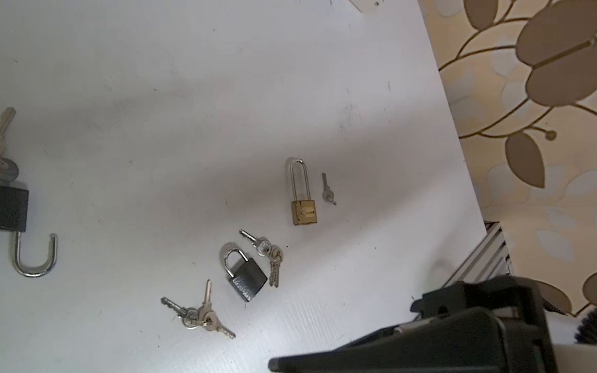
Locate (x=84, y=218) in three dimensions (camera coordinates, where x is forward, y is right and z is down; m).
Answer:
(0.273, -0.168, 0.025)

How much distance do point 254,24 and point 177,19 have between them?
93 millimetres

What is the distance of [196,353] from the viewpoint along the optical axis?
11.77 inches

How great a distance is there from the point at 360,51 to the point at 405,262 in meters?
0.298

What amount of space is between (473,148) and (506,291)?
67.3 centimetres

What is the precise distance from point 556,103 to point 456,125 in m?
0.173

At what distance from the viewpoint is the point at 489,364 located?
0.107 metres

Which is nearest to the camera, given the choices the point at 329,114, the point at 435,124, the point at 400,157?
the point at 329,114

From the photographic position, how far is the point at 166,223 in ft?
1.019

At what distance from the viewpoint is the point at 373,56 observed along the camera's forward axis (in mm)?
554

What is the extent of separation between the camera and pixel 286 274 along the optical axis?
37.6cm

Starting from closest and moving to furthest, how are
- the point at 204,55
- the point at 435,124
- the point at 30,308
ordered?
the point at 30,308, the point at 204,55, the point at 435,124

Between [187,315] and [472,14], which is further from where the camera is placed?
[472,14]

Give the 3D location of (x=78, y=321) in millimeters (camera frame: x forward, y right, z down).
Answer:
(253, -167, 96)

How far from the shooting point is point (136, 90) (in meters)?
0.322

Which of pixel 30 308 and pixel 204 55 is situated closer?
pixel 30 308

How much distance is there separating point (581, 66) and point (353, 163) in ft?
1.400

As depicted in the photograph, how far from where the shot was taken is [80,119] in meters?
0.289

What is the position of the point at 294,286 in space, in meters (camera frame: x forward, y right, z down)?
(0.379, -0.004, 0.106)

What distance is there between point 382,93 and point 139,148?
0.373 meters

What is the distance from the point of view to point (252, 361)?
32.8 centimetres

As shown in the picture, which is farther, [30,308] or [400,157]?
[400,157]

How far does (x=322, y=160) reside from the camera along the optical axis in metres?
0.444
